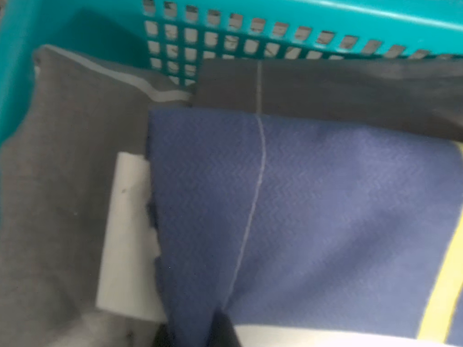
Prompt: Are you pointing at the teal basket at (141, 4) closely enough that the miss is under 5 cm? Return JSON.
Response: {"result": false}

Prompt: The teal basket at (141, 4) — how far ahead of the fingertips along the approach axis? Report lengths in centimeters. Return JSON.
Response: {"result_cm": 9.8}

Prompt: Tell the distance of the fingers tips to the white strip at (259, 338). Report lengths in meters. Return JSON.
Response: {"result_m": 0.021}

